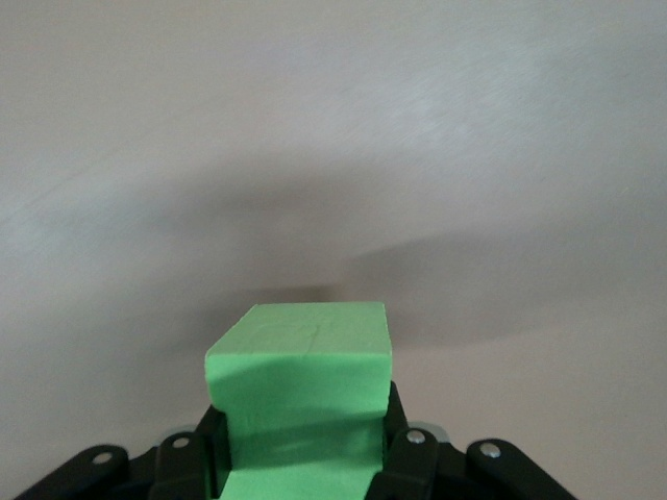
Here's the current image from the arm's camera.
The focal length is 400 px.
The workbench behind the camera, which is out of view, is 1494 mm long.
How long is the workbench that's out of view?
The workbench is 1494 mm long.

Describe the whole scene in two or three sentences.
A black two-fingered gripper reaches in from the bottom of the photo, with a green block between its fingers. Behind it is a plain, pale grey surface with soft shadows across it. Nothing else is in view.

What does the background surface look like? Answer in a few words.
Plain, pale grey and smooth

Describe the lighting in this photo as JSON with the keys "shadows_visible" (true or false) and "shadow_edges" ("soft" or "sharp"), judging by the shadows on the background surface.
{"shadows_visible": true, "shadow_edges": "soft"}

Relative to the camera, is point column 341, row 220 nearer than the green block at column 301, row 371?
No.

